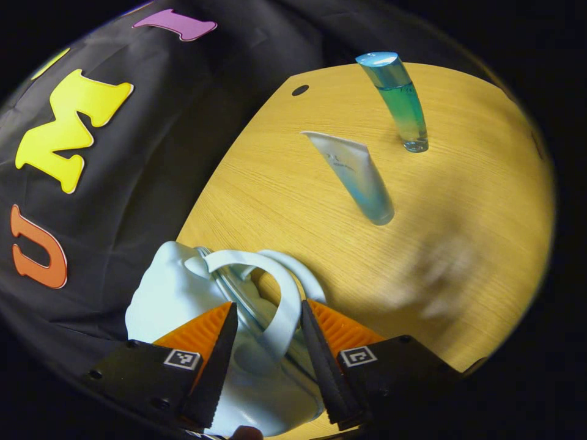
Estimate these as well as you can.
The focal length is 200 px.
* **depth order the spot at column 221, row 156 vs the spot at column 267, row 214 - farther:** The spot at column 221, row 156
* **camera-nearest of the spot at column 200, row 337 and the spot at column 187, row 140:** The spot at column 200, row 337
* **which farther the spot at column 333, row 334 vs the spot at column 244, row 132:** The spot at column 244, row 132
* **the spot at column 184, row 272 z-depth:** 14 centimeters
